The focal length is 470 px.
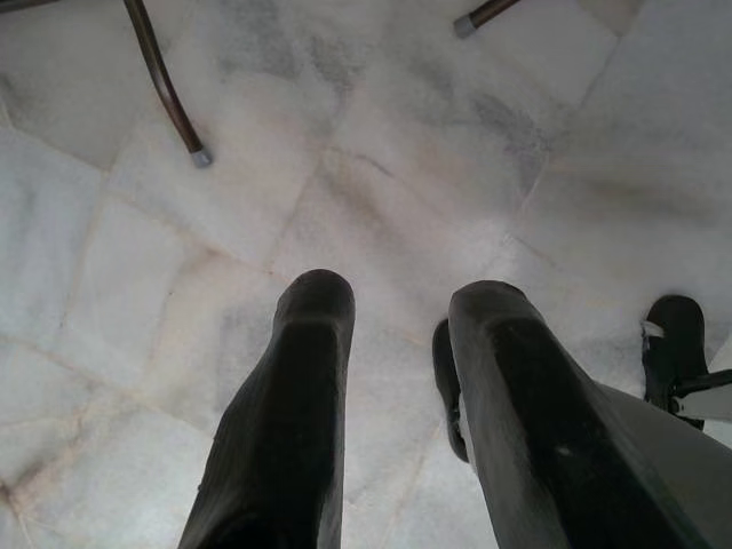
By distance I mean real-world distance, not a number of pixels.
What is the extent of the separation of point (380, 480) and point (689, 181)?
57.5 centimetres

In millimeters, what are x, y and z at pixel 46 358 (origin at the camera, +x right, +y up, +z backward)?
(-476, -126, -666)

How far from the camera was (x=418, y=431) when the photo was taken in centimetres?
62.2

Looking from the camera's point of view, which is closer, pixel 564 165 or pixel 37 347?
pixel 564 165

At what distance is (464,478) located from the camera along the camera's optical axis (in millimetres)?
618

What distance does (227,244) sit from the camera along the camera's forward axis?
641 millimetres

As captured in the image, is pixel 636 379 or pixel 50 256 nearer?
pixel 636 379

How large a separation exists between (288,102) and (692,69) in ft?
1.764

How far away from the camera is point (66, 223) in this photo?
2.168 feet

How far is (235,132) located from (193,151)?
2.51 inches

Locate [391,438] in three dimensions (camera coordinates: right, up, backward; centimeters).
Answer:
(2.9, -22.7, -62.5)

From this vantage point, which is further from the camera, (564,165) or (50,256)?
(50,256)

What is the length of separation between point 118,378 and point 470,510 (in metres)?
0.530

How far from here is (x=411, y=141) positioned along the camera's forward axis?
0.622 m

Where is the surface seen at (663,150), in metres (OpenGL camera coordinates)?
(0.388, 0.161, -0.600)

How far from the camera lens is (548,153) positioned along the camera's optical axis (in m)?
0.610

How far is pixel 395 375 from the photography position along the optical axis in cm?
62.5

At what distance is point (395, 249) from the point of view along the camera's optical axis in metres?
0.625

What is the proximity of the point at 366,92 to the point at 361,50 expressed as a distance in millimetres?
57

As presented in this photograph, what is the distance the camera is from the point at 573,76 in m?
0.607

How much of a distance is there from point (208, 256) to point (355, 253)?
207 mm
